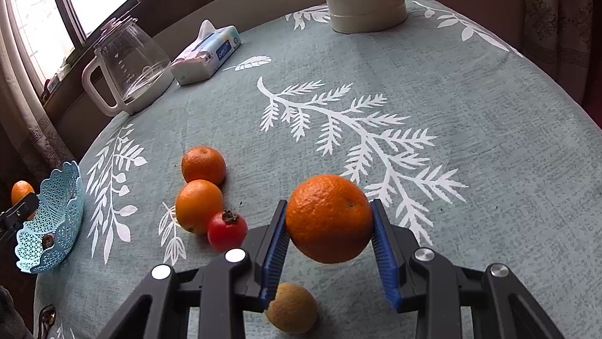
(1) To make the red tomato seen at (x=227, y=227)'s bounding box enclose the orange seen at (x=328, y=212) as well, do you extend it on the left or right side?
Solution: right
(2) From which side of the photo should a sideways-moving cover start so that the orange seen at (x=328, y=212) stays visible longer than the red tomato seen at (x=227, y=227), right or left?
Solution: left
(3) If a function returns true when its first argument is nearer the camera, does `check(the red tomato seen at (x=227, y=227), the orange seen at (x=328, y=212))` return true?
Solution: no
